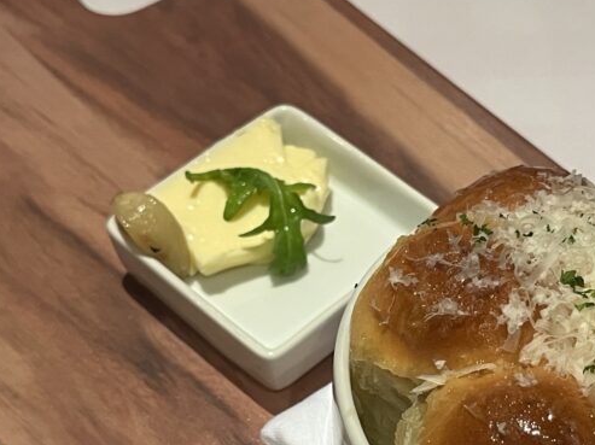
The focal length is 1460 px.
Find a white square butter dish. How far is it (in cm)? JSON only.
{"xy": [301, 298], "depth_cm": 45.4}
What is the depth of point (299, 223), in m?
0.45
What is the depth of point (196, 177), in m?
0.46
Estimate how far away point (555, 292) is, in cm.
31.8
